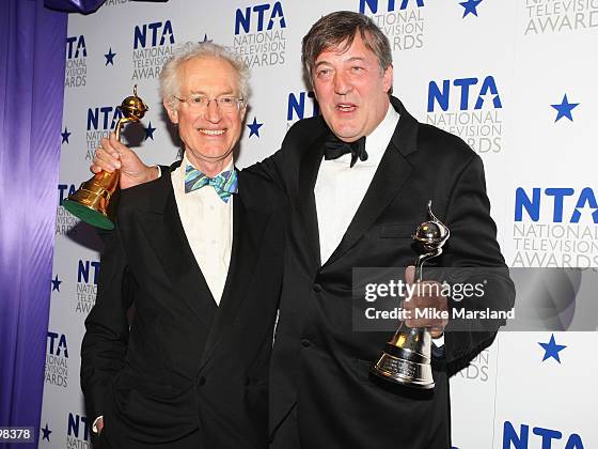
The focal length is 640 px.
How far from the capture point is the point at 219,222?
8.01 feet

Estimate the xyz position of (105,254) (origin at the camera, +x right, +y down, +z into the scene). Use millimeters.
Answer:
(-741, 116, 2427)

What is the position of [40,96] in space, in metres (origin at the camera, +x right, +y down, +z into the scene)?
(-1.83, -0.90, 4.47)

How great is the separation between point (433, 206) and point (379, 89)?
0.52m

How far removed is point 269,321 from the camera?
2.41m

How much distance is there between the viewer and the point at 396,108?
262cm

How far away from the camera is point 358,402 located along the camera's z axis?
2.36 m

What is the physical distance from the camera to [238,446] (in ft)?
7.43

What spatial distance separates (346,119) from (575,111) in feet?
3.33

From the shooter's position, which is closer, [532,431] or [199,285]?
[199,285]

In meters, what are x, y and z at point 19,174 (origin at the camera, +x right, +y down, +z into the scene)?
(-1.93, -0.34, 4.39)

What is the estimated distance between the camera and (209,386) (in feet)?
7.30

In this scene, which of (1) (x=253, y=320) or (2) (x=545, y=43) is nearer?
(1) (x=253, y=320)

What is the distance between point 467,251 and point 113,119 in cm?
288

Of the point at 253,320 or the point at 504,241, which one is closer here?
the point at 253,320

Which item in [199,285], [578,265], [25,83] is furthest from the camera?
[25,83]

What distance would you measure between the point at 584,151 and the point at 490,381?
3.57 ft

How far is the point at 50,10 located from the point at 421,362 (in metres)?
3.84

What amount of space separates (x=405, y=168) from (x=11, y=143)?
10.2 feet

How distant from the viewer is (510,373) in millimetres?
2838

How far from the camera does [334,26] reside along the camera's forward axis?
7.92 feet

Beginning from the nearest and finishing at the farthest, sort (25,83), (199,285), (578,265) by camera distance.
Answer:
(199,285)
(578,265)
(25,83)

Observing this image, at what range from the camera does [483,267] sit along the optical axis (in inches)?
88.3
